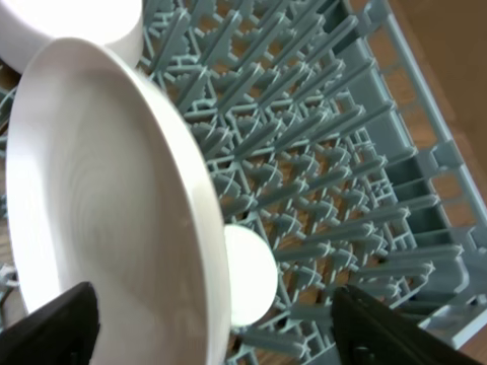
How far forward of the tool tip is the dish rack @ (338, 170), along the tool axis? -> 19.6 cm
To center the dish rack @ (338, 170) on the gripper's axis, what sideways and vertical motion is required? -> right by 10.7 cm, then down by 4.1 cm
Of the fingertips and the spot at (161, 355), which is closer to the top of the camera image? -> the fingertips
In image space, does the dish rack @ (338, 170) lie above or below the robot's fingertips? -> above
